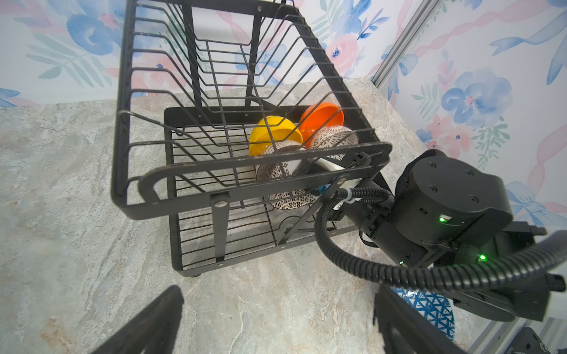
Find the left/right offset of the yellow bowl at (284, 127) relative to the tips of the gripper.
1.5 cm to the right
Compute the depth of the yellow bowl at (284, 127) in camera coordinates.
35.9 cm
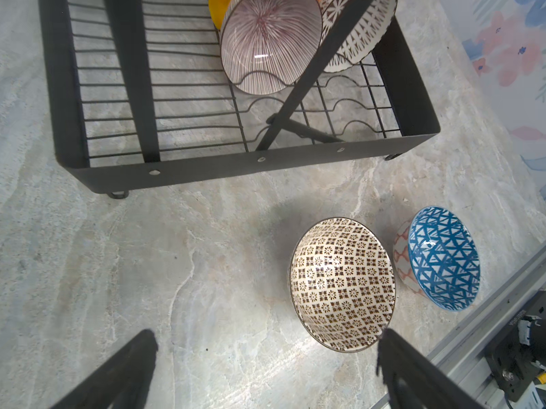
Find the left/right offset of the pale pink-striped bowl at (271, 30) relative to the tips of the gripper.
0.9 cm to the right
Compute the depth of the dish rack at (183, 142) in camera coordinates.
26.2 cm
